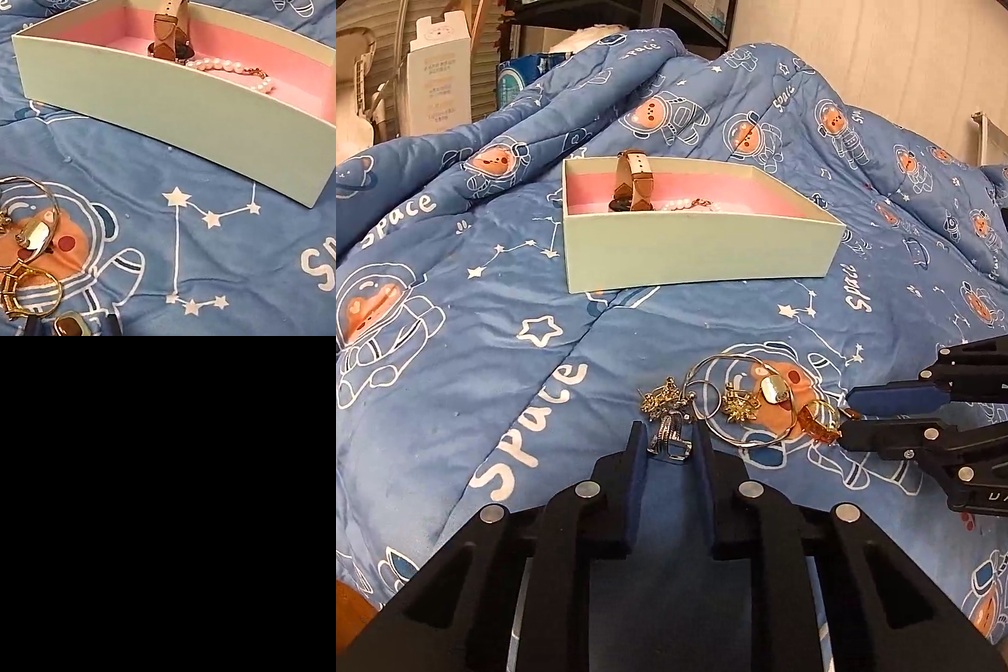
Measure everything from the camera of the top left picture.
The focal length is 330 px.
estimated depth of the tan-strapped watch at (171, 27)	10 inches
the flat plate at (35, 233) depth value	5 inches
the point at (244, 120) range from camera	6 inches
the pale green box at (179, 122) distance from viewpoint	7 inches
more distant of the point at (328, 253) / the point at (46, 130)	The point at (46, 130)
